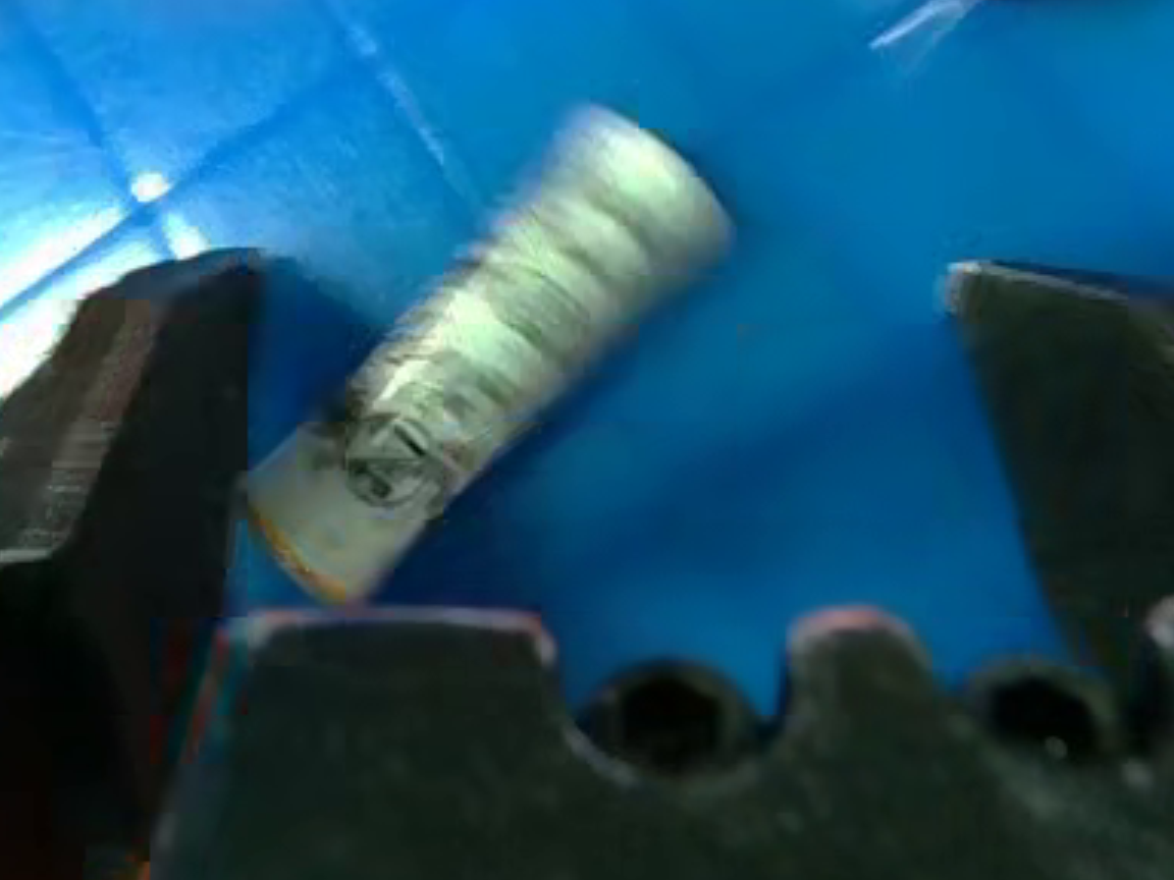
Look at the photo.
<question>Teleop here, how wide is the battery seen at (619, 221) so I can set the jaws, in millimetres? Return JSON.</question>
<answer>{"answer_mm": 14}</answer>
